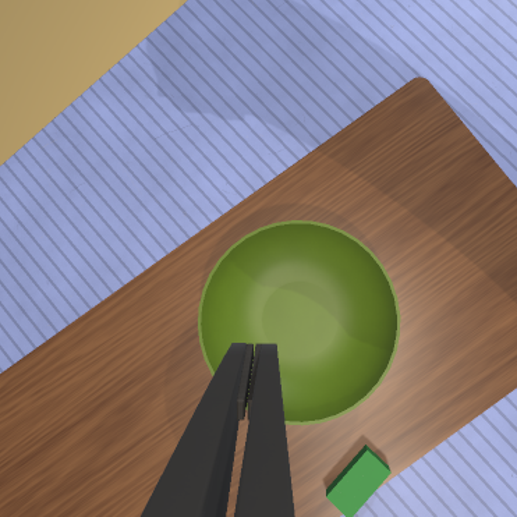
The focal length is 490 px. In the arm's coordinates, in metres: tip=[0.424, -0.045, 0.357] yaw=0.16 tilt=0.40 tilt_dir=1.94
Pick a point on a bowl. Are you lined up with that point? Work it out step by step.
Bowl: at (305, 314)
Where the gripper would land: (303, 325)
Offset right in the image ≈ 0.003 m
Offset up in the image ≈ 0.011 m
Image right, in the arm's axes = (cos(yaw), sin(yaw)) = (cos(0.16), sin(0.16)) = (0.987, 0.159)
Image up, in the arm's axes = (-sin(yaw), cos(yaw)) = (-0.159, 0.987)
Move = offset right * image right + offset up * image up = 0.003 * (0.987, 0.159) + 0.011 * (-0.159, 0.987) = (0.001, 0.011) m
Goal = tip + move = (0.424, -0.045) + (0.001, 0.011) = (0.425, -0.034) m
Distance to move = sqrt(0.001^2 + 0.011^2) = 0.011 m
Lined up (within 0.02 m)? 0.011 < 0.02, so yes
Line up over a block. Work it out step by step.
Block: at (357, 481)
Where the gripper would land: (303, 325)
Offset right in the image ≈ 0.052 m
Offset up in the image ≈ -0.140 m
Image right, in the arm's axes = (cos(yaw), sin(yaw)) = (cos(0.16), sin(0.16)) = (0.987, 0.159)
Image up, in the arm's axes = (-sin(yaw), cos(yaw)) = (-0.159, 0.987)
Move = offset right * image right + offset up * image up = 0.052 * (0.987, 0.159) + (-0.140) * (-0.159, 0.987) = (0.074, -0.130) m
Goal = tip + move = (0.424, -0.045) + (0.074, -0.130) = (0.498, -0.175) m
Distance to move = sqrt(0.074^2 + (-0.130)^2) = 0.150 m
Lined up to begin with (within 0.02 m)? 0.150 >= 0.02, so no
